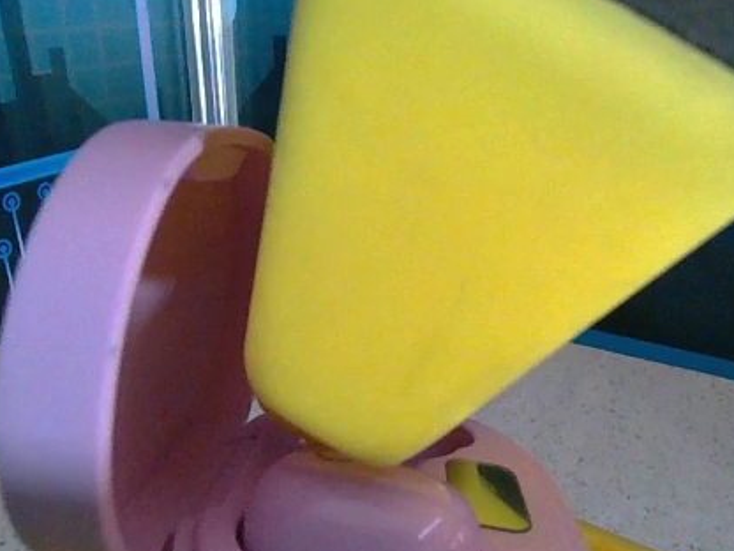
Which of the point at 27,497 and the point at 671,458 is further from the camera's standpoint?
the point at 671,458

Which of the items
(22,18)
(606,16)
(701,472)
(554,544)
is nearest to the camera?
(606,16)

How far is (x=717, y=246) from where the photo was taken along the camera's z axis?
61.3 cm

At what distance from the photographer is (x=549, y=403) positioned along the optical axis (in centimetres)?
55.7

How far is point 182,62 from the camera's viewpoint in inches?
30.56

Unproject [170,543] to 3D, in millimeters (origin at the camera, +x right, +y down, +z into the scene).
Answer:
(-18, 25, 62)

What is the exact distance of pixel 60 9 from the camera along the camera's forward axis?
63.3 centimetres

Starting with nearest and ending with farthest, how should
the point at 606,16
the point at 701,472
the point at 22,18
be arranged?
the point at 606,16 < the point at 701,472 < the point at 22,18

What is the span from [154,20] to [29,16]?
0.483 ft

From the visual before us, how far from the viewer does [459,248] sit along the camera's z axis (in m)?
0.043

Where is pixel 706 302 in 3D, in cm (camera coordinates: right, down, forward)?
(31.7, 2.6, 63.3)

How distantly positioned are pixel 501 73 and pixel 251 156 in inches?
1.46

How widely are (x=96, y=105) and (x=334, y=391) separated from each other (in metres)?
0.711

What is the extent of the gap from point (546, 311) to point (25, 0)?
681 millimetres

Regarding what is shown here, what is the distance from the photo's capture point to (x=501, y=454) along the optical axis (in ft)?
0.271

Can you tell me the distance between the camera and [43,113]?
638 millimetres

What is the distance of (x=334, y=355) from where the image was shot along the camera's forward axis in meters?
0.049

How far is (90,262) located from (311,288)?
0.047 ft

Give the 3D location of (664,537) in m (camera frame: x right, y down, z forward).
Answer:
(0.186, 0.164, 0.417)

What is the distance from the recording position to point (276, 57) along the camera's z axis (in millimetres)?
766

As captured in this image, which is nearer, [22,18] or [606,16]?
[606,16]

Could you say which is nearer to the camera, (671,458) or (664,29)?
(664,29)
